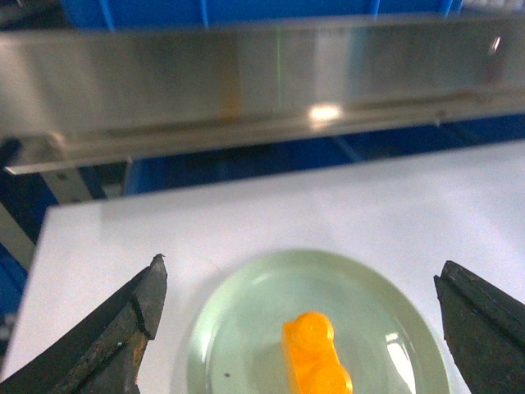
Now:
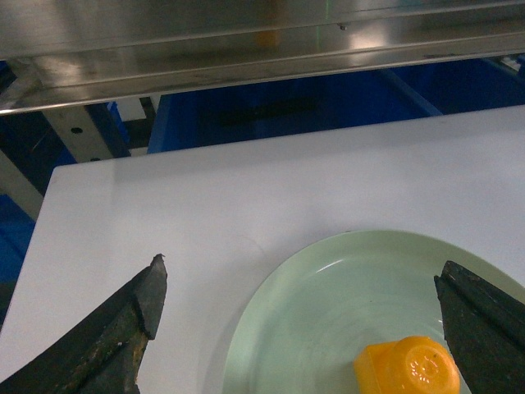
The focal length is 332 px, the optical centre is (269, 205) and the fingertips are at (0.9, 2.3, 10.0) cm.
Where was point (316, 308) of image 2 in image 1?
[256, 307]
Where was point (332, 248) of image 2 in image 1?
[269, 264]
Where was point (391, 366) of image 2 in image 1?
[296, 332]
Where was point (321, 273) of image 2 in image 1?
[260, 282]
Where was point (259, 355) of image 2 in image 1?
[213, 343]
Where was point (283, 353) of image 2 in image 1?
[231, 340]
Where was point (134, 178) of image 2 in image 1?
[117, 216]
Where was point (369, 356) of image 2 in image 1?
[285, 330]
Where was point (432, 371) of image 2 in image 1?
[316, 329]
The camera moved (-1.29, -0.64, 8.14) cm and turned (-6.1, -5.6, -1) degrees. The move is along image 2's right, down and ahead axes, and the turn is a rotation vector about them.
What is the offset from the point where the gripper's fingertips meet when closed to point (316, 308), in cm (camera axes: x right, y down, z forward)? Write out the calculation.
In image 1: (256, 307)
Lens distortion: small
Without the rotation = (256, 307) rotated by (6.1, 5.6, 1) degrees = (287, 269)
Parallax in y = 269 − 308 = -39 px
Pixels from centre = 269 − 205 = 64 px
Depth = (focal length × move down − pixels from centre × move ahead) ÷ parallax = (332 × (-0.64) − 64 × 8.14) ÷ (-39) = (-212.48 − 520.96) ÷ (-39) = -733.44 ÷ (-39) = 18.8 cm
Right of the camera = (x − centre x) × depth ÷ focal length = (316 − 269) × 18.8 ÷ 332 = 2.7 cm
Down from the camera = (y − centre y) × depth ÷ focal length = (308 − 205) × 18.8 ÷ 332 = 5.8 cm
From the fingertips = (right, down, depth) − fingertips = (2.7, 5.8, 18.8) − (0.9, 2.3, 10.0) = (1.8, 3.5, 8.8) cm
Between the fingers? no
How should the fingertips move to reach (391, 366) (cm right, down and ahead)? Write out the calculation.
In image 1: (296, 332)
Lens distortion: small
Without the rotation = (296, 332) rotated by (6.1, 5.6, 1) degrees = (326, 295)
Parallax in y = 295 − 366 = -71 px
Pixels from centre = 295 − 205 = 90 px
Depth = (focal length × move down − pixels from centre × move ahead) ÷ parallax = (332 × (-0.64) − 90 × 8.14) ÷ (-71) = (-212.48 − 732.6) ÷ (-71) = -945.08 ÷ (-71) = 13.3 cm
Right of the camera ≈ 4.9 cm
Down from the camera ≈ 6.6 cm
From the fingertips = (right, down, depth) − fingertips = (4.9, 6.6, 13.3) − (0.9, 2.3, 10.0) = (4.0, 4.3, 3.3) cm
Between the fingers? no
